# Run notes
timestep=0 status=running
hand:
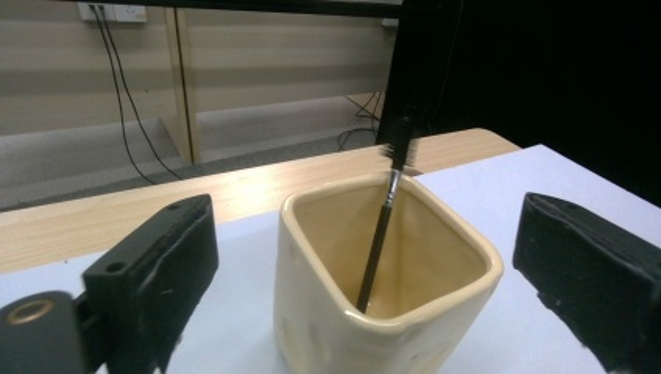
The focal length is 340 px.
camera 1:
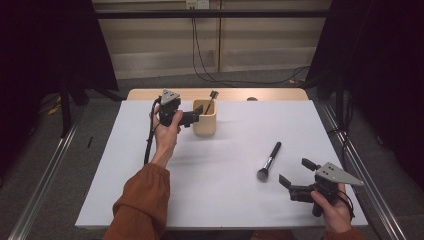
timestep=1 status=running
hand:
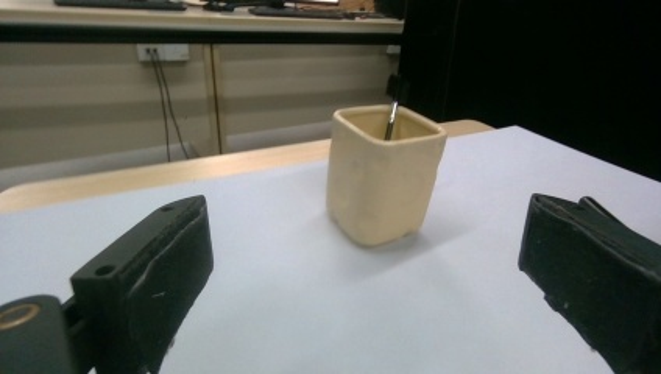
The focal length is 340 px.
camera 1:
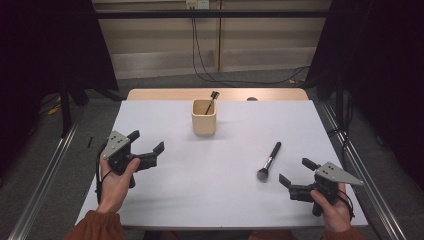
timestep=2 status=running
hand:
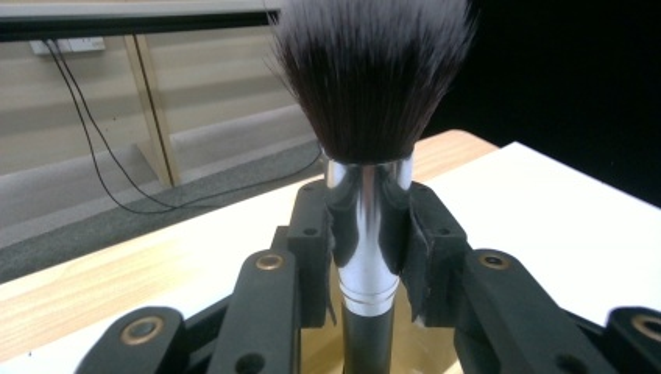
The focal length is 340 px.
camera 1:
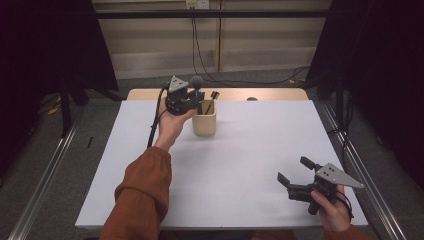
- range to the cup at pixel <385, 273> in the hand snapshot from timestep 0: 22.1 cm
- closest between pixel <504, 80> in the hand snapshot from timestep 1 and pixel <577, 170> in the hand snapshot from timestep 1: pixel <577, 170> in the hand snapshot from timestep 1
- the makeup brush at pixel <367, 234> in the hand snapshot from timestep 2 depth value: 8.6 cm
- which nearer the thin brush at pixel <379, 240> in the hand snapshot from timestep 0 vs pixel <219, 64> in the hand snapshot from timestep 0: the thin brush at pixel <379, 240> in the hand snapshot from timestep 0
